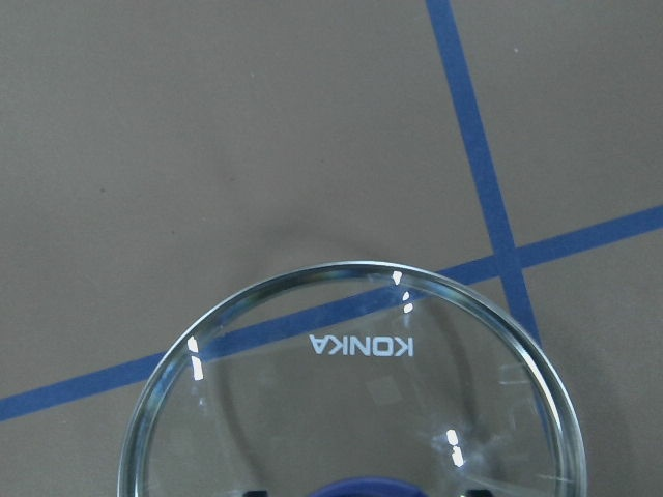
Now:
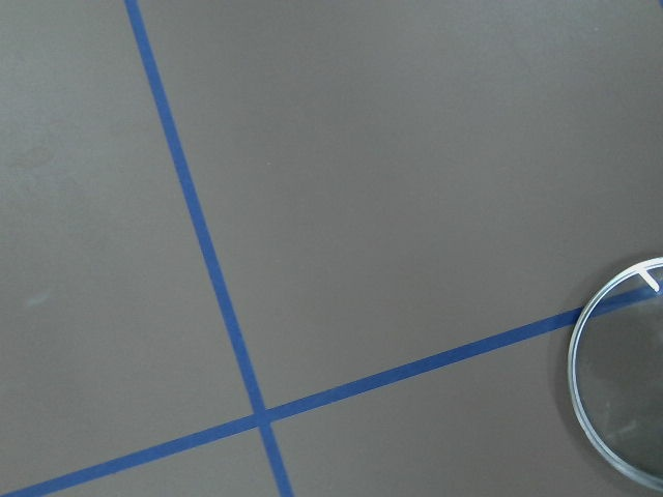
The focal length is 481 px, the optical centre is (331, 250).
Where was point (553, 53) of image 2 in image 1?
out of view
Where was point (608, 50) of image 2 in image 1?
out of view
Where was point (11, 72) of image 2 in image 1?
out of view
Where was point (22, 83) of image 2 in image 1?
out of view
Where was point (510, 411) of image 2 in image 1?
out of view
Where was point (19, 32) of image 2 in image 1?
out of view
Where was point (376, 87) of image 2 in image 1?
out of view
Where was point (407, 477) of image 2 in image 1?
out of view
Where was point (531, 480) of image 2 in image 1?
out of view
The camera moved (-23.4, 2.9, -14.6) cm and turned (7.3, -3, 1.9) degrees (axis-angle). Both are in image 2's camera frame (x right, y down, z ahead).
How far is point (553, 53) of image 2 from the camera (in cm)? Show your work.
Same point in image 1: out of view, so can't triangulate
Depth by eye ~ 37.6 cm
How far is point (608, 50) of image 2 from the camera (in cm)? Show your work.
Same point in image 1: out of view, so can't triangulate
Depth by eye ~ 37.4 cm
